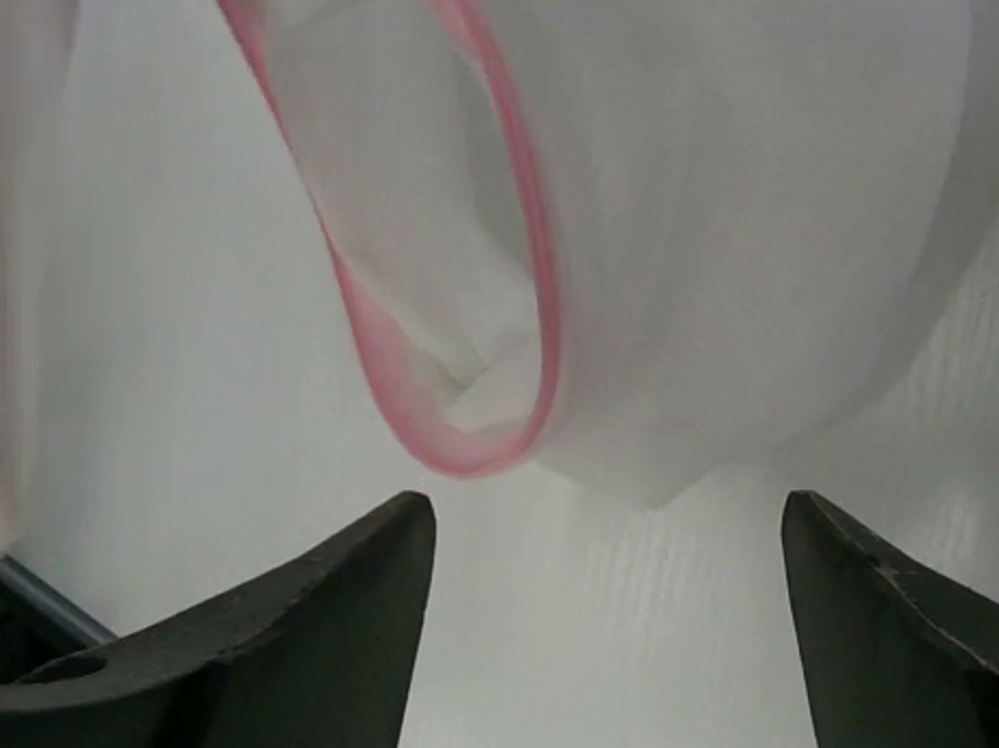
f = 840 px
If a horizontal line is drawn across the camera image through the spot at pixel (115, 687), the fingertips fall above it.
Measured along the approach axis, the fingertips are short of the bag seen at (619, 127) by 12 cm.
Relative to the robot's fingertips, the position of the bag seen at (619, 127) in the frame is higher.
